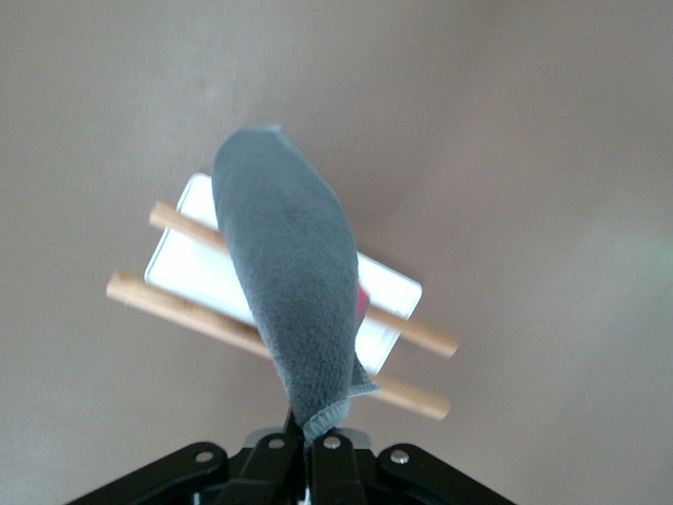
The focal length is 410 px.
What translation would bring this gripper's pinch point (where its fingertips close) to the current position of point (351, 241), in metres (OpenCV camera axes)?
(0.015, -0.069, 0.010)

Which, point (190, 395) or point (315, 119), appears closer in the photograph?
point (315, 119)

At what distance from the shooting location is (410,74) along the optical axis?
359 mm

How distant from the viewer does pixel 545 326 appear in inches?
17.76

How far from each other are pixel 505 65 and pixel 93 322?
0.436 meters

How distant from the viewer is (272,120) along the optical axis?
1.129 feet

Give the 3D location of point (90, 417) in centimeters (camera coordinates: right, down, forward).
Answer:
(-22.7, 14.6, 36.9)

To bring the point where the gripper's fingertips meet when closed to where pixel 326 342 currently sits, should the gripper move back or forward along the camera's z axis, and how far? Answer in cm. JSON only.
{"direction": "back", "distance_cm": 2.8}

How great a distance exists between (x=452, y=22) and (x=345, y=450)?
369mm

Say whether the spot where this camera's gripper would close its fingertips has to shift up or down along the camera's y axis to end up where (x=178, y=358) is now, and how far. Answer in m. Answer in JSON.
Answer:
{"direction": "down", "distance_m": 0.031}

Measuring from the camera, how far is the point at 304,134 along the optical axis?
35.2cm

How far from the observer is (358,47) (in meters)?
0.345

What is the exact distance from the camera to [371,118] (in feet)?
1.183

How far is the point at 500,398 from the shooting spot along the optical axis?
18.13 inches

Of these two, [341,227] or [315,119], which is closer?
[341,227]

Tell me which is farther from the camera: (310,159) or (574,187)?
(574,187)

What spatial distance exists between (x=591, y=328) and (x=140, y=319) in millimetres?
479

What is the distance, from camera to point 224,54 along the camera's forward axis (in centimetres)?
32.5

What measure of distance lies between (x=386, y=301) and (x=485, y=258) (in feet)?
0.371

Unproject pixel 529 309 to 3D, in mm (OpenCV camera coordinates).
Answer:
(206, 57, 441)

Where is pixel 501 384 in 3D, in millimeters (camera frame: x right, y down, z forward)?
(181, 143, 456)

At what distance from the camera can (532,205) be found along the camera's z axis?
0.413 meters

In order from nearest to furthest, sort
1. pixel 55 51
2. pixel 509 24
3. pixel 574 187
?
pixel 55 51, pixel 509 24, pixel 574 187

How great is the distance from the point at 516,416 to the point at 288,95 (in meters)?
0.427

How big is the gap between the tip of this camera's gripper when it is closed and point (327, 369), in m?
0.042

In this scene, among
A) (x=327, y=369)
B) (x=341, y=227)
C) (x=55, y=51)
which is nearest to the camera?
(x=327, y=369)

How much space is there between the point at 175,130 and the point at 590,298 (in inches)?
18.08
